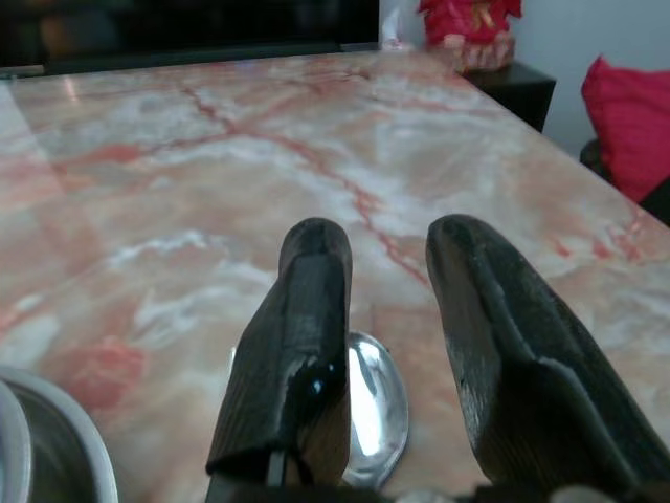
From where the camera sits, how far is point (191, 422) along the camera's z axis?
183mm

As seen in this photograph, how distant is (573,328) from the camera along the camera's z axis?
0.209 feet

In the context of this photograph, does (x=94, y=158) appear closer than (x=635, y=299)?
No

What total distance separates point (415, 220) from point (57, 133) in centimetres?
43.9

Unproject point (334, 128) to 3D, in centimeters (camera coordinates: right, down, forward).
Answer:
(0.1, -12.7, 45.0)

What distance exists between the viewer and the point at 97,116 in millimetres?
534

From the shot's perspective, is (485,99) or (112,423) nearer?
(112,423)

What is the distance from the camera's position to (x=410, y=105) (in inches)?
19.56

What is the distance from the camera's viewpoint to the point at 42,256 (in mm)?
289

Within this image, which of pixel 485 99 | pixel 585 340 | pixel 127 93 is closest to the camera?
pixel 585 340

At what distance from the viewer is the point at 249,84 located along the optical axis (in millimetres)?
611

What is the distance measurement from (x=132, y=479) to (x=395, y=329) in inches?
5.19

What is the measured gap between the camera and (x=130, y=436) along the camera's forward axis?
17.9cm

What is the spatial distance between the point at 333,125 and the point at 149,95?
30.9 cm

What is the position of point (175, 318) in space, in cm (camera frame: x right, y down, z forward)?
(-8.7, 3.8, 23.4)

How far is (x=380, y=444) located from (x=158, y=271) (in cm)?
17.5

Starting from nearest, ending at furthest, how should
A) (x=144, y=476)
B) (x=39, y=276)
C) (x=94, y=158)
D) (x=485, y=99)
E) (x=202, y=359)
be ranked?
(x=144, y=476)
(x=202, y=359)
(x=39, y=276)
(x=94, y=158)
(x=485, y=99)

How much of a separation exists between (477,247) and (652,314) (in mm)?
203

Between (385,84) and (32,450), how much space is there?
1.813ft

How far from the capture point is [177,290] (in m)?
0.25

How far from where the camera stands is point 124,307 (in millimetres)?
242

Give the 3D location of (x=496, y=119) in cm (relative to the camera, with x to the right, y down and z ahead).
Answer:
(17.2, -13.6, 44.7)

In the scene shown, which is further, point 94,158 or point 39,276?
point 94,158
